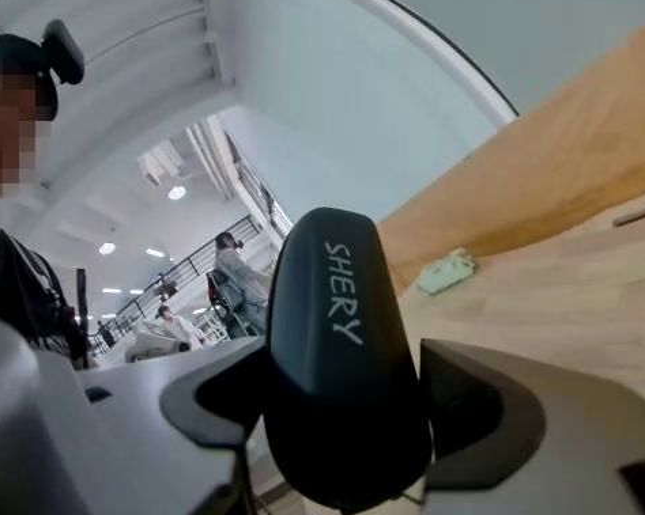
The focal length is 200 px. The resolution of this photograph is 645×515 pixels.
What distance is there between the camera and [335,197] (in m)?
1.258

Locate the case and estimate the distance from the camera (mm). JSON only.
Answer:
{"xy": [340, 343], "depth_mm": 87}

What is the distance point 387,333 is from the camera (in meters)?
0.095

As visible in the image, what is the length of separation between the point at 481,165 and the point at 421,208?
0.899 ft

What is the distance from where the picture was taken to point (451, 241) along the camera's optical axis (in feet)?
2.033

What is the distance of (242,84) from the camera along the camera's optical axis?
1244 millimetres

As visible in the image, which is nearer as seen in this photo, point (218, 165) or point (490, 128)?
point (490, 128)

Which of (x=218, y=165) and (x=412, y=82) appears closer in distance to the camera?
(x=412, y=82)

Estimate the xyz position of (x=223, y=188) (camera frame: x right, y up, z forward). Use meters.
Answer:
(-2.565, 1.733, 4.866)

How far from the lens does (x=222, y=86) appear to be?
51.98 inches

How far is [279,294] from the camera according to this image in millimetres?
106

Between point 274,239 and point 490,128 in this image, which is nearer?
point 490,128

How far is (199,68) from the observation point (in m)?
1.149

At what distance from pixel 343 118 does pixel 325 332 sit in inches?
35.84

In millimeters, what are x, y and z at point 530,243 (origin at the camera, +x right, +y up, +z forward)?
(532, 23, 375)

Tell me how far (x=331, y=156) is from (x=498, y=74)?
830 mm

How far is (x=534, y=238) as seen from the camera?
360mm

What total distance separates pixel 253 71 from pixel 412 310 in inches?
63.86
